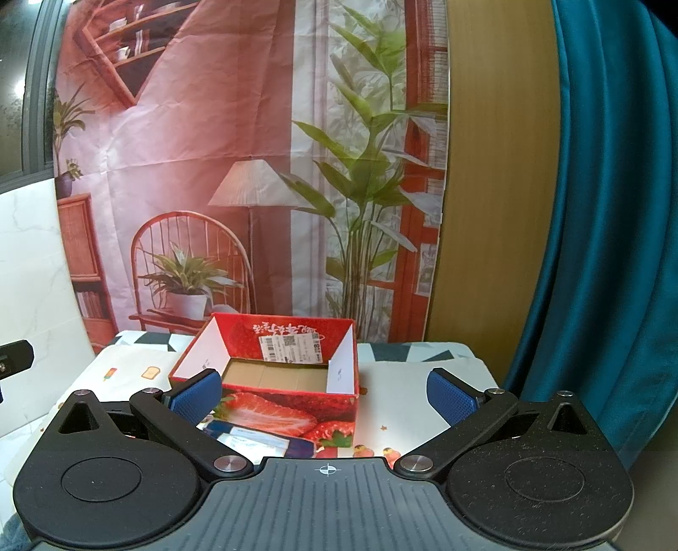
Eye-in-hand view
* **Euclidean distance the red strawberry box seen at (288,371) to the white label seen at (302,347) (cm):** 6
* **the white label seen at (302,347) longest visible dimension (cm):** 13
